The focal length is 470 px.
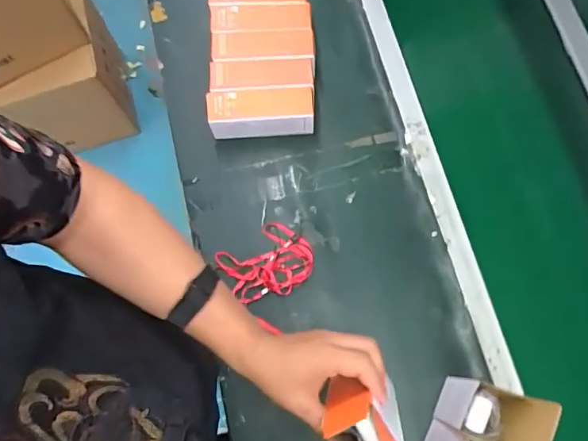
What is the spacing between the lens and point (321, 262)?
2.556ft

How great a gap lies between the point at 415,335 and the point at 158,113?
1438 mm

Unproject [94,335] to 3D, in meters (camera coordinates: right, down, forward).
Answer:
(-0.157, 0.091, 0.374)

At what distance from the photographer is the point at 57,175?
0.383m

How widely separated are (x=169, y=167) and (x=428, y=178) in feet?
4.179

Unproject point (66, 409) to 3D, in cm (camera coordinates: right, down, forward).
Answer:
(-15.0, 12.5, 31.3)

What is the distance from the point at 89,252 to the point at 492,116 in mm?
830

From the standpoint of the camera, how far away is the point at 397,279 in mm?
754

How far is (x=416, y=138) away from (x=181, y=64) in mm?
451

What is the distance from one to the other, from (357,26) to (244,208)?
43.3 centimetres

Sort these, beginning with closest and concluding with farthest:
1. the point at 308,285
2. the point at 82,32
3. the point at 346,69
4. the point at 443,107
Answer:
the point at 308,285 < the point at 346,69 < the point at 443,107 < the point at 82,32

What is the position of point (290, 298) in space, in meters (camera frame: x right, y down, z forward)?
(-0.005, 0.127, 0.759)

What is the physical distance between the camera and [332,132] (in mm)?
847

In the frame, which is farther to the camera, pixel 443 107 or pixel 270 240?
pixel 443 107

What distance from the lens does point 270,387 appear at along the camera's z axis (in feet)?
1.534

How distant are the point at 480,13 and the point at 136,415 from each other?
85.7 cm

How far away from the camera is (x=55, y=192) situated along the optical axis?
0.380 metres

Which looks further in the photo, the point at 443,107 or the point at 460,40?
the point at 443,107

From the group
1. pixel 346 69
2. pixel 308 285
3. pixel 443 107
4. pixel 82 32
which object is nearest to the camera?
pixel 308 285

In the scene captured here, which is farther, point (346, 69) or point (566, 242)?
point (566, 242)

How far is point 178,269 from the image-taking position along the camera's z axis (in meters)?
0.462

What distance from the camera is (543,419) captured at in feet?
1.593

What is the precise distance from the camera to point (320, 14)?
0.946 metres
